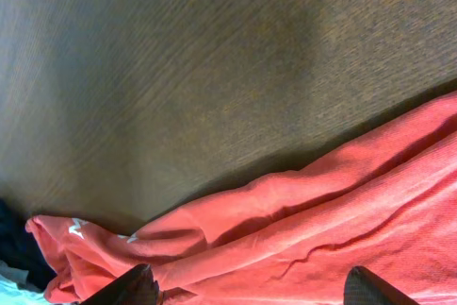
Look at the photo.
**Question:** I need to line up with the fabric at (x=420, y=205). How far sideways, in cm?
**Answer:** It's 8.4 centimeters right.

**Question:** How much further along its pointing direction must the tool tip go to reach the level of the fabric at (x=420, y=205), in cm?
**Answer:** 5.8 centimeters.

